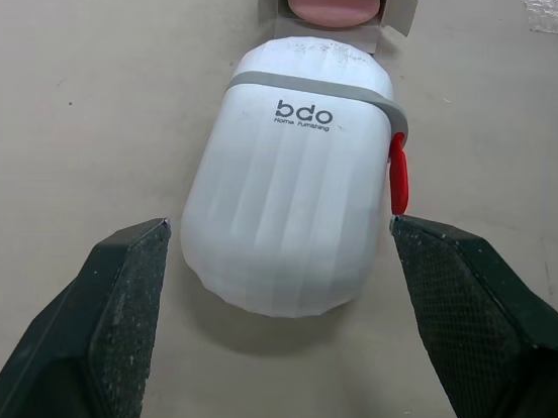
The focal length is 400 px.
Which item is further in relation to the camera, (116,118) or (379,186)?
(116,118)

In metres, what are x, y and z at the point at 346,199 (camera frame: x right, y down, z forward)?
(0.020, -0.003, 0.121)

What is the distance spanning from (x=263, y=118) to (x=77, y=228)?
8.8 cm

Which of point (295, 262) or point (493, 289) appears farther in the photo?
point (295, 262)

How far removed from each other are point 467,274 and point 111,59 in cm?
21.1

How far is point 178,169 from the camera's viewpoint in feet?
0.562

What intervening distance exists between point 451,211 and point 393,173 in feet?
0.118

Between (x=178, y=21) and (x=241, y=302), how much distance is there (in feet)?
0.606

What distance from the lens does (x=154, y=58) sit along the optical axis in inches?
8.39

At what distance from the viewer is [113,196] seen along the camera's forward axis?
0.164 metres

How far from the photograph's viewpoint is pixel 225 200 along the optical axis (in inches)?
4.72

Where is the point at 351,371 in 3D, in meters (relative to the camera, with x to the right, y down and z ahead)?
(0.022, 0.049, 0.122)

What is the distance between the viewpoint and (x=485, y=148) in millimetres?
176

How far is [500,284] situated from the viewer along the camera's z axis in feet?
0.219

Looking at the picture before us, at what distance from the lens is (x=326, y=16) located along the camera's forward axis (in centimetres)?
19.0

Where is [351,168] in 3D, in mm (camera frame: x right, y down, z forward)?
(22, -13, 125)

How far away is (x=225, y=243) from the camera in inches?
4.44

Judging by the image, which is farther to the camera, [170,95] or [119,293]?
[170,95]

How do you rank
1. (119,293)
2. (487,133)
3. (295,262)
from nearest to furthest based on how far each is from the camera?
(119,293), (295,262), (487,133)

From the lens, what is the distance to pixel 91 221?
0.158 metres

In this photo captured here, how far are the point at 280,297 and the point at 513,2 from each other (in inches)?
9.12

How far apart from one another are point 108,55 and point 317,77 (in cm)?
13.5

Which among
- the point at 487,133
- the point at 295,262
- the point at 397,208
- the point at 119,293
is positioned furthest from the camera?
the point at 487,133
